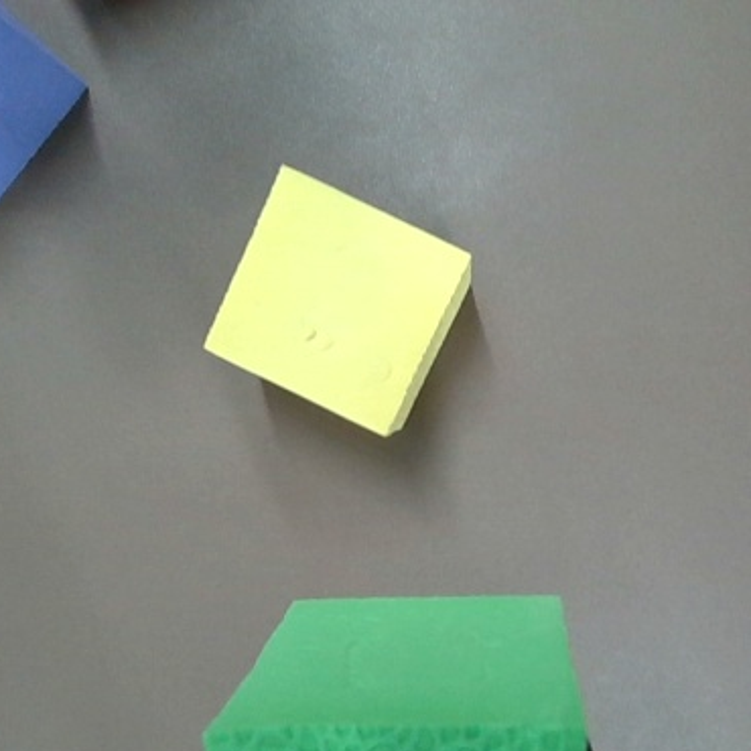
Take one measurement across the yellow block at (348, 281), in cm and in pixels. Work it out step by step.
Real span ≈ 6.1 cm
Edges: (295, 394), (383, 211)
Span in the image = √((383 - 295)² + (394 - 211)²) = 203 px
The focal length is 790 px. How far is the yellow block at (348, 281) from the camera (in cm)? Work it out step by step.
Depth = focal length × real span / span in the image = 790 × 6.1 / 203 = 23.7 cm
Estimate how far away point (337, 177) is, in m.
0.289
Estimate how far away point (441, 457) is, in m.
0.302
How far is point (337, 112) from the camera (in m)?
0.286
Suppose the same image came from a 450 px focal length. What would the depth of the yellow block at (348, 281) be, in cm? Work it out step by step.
Depth = focal length × real span / span in the image = 450 × 6.1 / 203 = 13.5 cm
